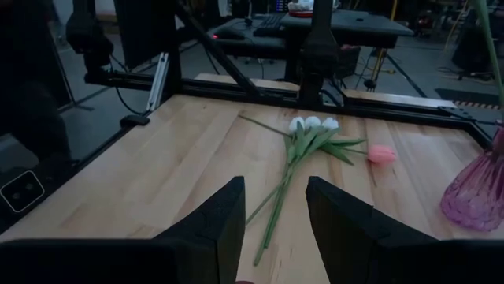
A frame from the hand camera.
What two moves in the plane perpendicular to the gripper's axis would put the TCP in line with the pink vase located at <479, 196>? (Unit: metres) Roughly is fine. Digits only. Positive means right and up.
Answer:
(0.27, -0.12)
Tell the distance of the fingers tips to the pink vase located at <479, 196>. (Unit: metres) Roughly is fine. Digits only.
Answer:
0.35
